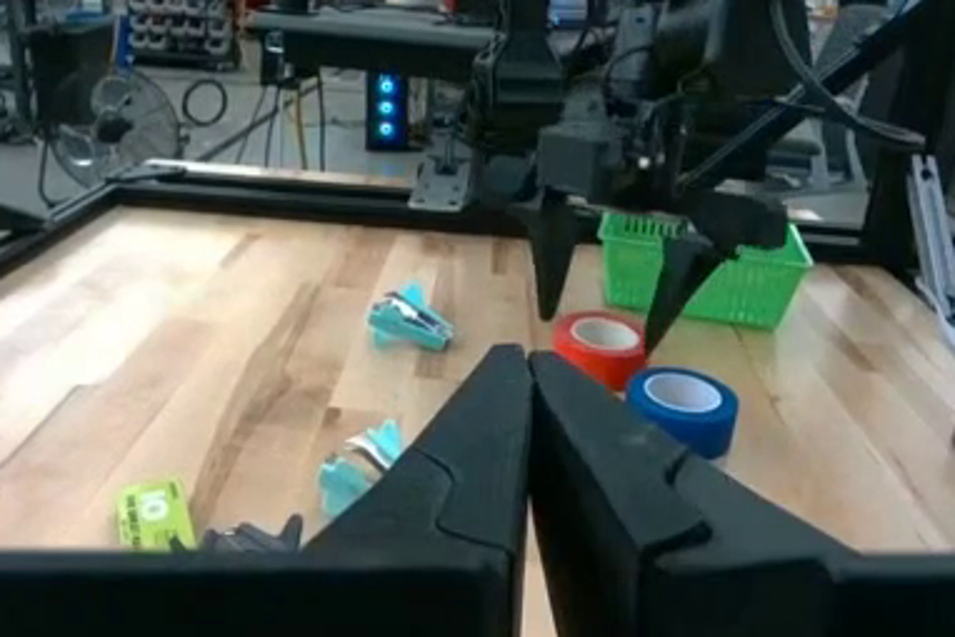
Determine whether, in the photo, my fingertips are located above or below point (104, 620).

In the photo, the fingertips are above point (104, 620).

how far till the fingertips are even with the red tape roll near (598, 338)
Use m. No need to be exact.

Still 0.38 m.

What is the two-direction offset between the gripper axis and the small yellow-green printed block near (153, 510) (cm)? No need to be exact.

Move 14 cm to the left and 18 cm down.

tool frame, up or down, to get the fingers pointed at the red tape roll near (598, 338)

For pointing at the red tape roll near (598, 338), the required vertical shift in the end effector's frame is down.

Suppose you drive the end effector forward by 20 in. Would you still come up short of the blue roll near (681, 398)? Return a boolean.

false

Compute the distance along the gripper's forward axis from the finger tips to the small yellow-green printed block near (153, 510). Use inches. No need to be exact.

I'd say 8 in.

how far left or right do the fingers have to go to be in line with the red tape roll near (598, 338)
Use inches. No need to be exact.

Estimate: 3 in to the right.

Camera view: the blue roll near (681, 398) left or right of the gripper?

Right, that's it.

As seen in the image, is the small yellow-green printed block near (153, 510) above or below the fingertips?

In the image, the small yellow-green printed block near (153, 510) is below the fingertips.

